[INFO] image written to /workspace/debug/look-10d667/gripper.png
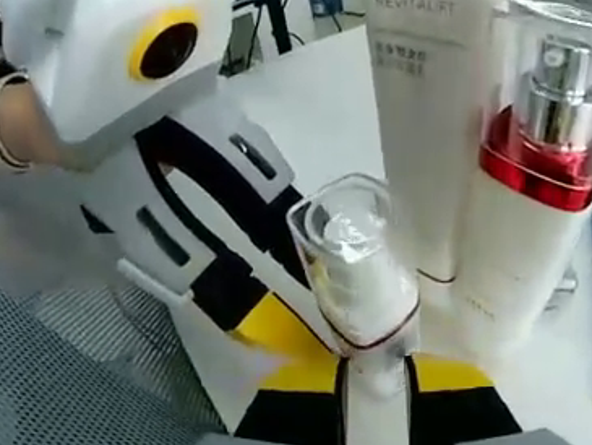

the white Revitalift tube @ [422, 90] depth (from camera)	9.9 cm
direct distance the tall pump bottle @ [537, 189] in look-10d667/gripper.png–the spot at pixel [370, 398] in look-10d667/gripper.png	13.4 cm
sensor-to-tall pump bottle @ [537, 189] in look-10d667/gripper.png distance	7.1 cm
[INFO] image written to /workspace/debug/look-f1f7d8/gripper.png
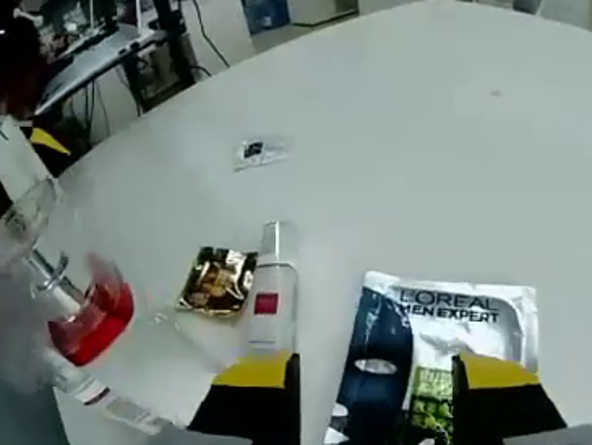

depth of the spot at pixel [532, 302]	17.6 cm
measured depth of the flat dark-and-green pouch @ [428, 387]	16.4 cm
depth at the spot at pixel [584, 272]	17.5 cm
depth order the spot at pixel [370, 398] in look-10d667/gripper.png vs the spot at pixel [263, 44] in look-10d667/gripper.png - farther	the spot at pixel [263, 44] in look-10d667/gripper.png
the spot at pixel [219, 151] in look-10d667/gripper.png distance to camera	13.9 cm
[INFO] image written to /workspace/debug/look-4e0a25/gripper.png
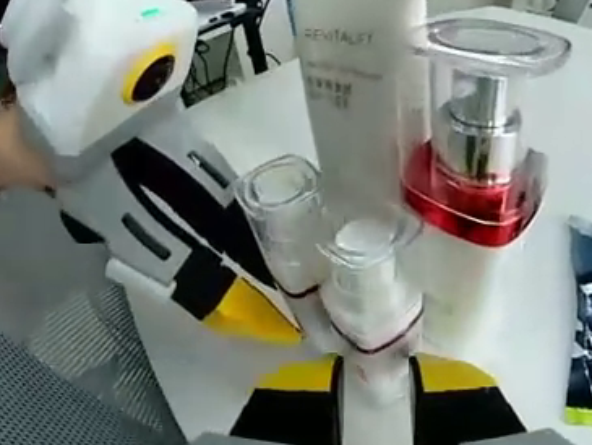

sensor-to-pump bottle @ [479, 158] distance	7.1 cm
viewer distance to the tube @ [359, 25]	8.3 cm
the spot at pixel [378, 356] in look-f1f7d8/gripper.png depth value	18.6 cm
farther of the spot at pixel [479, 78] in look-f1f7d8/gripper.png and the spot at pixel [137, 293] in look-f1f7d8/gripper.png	the spot at pixel [479, 78] in look-f1f7d8/gripper.png
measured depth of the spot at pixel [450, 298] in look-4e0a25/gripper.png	9.8 cm
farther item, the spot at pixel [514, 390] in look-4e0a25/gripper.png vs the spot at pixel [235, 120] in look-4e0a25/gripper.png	the spot at pixel [235, 120] in look-4e0a25/gripper.png
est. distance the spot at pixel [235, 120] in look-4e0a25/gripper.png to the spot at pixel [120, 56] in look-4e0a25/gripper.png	36.7 cm
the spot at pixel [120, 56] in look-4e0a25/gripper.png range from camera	9.2 cm
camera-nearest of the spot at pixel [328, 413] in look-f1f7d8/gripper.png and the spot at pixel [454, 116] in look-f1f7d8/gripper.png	the spot at pixel [328, 413] in look-f1f7d8/gripper.png
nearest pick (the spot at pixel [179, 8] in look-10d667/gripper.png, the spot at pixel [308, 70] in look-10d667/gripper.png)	the spot at pixel [179, 8] in look-10d667/gripper.png
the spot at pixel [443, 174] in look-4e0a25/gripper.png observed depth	7.9 cm
